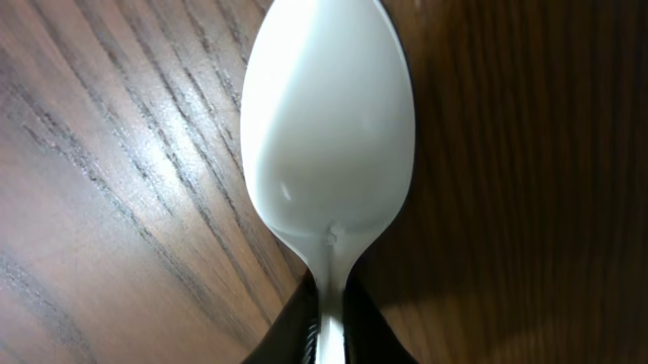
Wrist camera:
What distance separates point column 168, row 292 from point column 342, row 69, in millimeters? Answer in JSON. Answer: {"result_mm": 79}
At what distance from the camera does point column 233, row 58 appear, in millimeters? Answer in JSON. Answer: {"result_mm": 65}
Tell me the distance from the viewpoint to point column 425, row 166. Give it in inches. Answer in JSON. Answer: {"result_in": 3.0}
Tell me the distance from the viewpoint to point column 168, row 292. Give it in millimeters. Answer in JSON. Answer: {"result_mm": 95}
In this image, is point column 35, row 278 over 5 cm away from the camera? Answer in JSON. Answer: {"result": true}
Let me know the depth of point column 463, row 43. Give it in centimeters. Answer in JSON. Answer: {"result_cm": 6.4}
